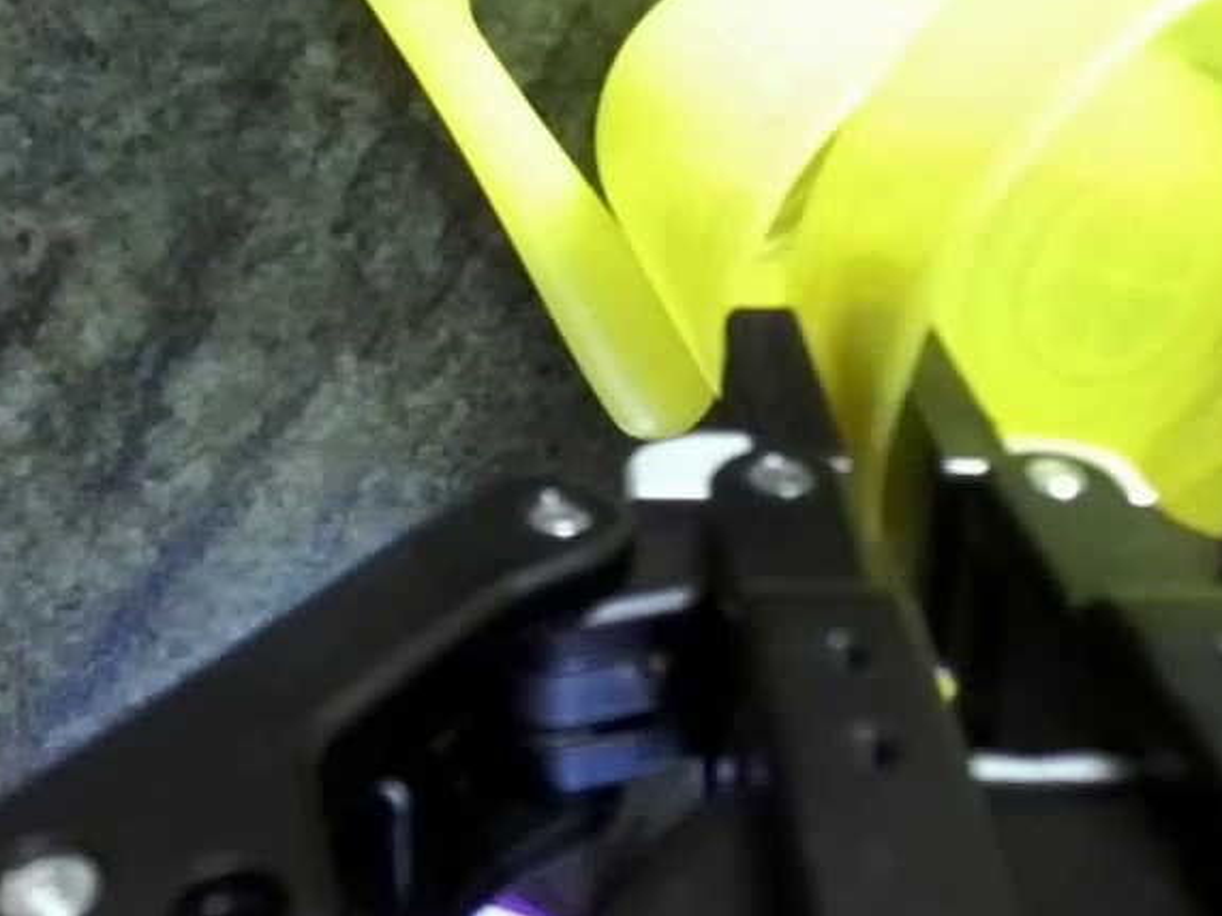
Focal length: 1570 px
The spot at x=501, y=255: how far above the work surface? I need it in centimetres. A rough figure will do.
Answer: ~0cm
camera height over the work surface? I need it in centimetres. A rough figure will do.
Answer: ~25cm
